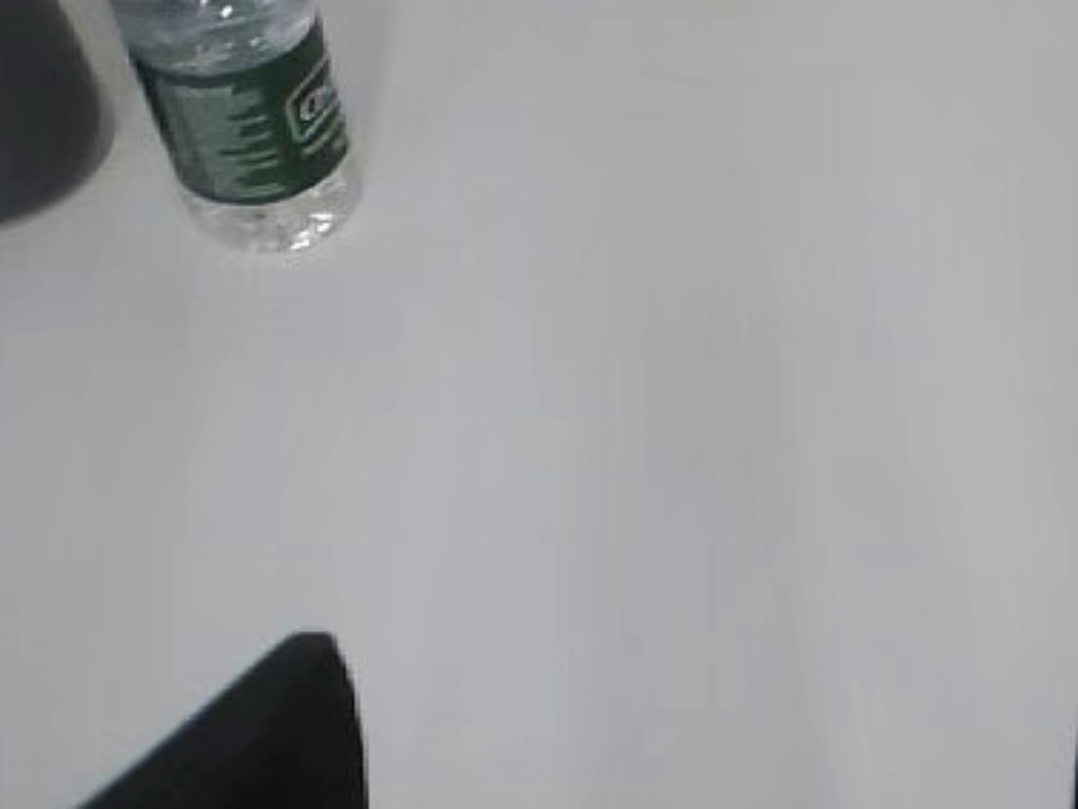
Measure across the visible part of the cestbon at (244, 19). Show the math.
Actual size ≈ 5.6 cm
Edges: (127, 50), (318, 0)
Size in pixels = √((318 − 127)² + (50 − 0)²) = 197 px
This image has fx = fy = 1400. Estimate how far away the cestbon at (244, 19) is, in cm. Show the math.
Depth = focal length × actual size ÷ size in pixels = 1400 × 5.6 ÷ 197 = 39.8 cm
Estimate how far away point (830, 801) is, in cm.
36.4
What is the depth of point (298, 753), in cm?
10.4
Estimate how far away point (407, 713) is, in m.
0.374
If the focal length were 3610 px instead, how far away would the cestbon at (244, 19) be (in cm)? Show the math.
Depth = focal length × actual size ÷ size in pixels = 3610 × 5.6 ÷ 197 = 102.6 cm
